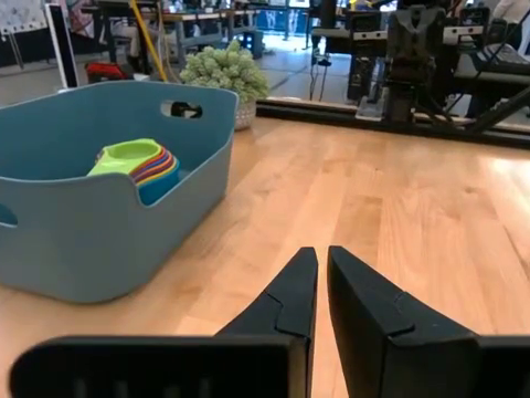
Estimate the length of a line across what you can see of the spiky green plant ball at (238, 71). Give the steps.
Actual size ≈ 13.4 cm
Endpoints: (191, 55), (266, 81)
Size in pixels = √((266 - 191)² + (81 - 55)²) = 79 px
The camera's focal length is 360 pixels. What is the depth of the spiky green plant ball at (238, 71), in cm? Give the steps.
Distance = focal length × actual size / size in pixels = 360 × 13.4 / 79 = 61.1 cm
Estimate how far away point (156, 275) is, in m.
0.32
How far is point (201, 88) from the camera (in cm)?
43.7
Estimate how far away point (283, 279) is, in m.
0.08
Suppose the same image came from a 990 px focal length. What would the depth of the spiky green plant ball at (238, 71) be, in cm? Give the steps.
Distance = focal length × actual size / size in pixels = 990 × 13.4 / 79 = 167.9 cm
